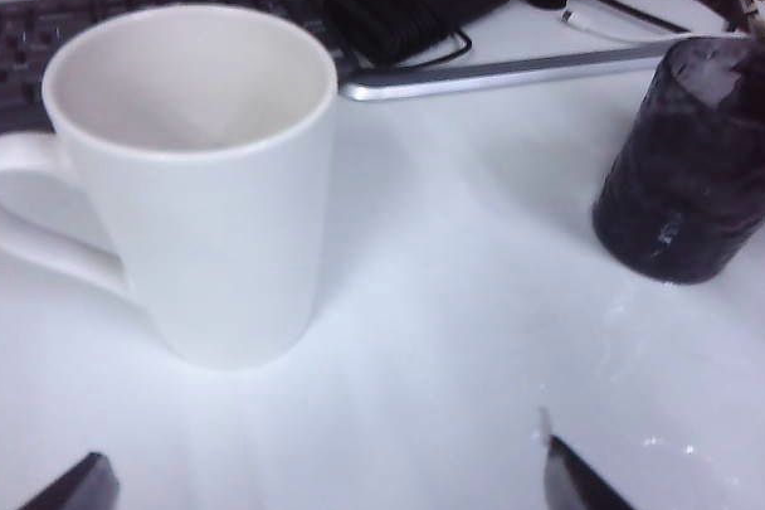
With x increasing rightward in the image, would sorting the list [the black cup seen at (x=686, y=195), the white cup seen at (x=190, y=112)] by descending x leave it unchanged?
Yes.
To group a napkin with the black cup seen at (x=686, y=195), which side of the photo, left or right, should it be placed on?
Right.
